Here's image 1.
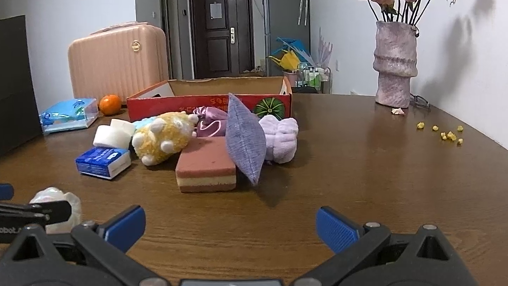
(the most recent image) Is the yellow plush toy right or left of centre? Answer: left
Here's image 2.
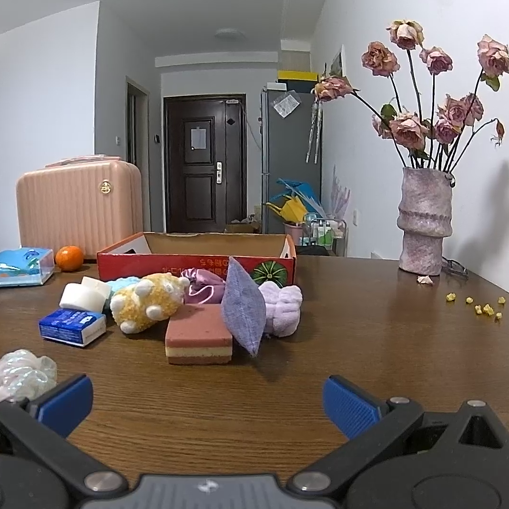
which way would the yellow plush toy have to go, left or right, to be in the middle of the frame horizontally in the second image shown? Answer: right
